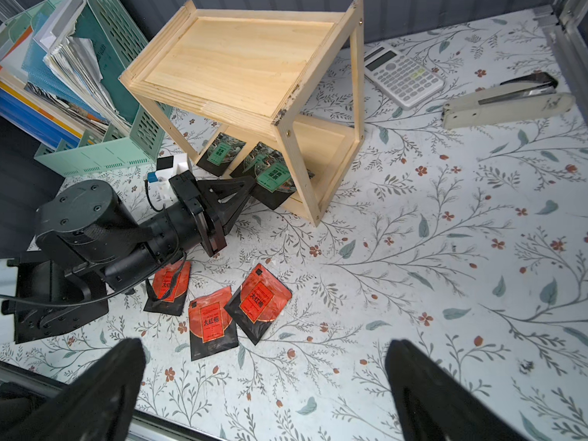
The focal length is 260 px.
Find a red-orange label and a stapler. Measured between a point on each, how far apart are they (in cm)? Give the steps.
Red-orange label: pixel (259, 298), depth ≈ 40.7 cm
Stapler: pixel (524, 98), depth ≈ 38.5 cm
Gap across the image ≈ 48.6 cm
Depth gap = 40.7 - 38.5 = 2.2 cm
Distance = √(gap across the image² + depth gap²) = √(48.6² + 2.2²) = 48.6 cm
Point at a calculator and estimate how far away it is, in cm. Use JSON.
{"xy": [406, 80], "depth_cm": 49.0}
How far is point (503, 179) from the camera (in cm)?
37.3
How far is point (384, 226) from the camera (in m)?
0.399
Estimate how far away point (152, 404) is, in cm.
39.5
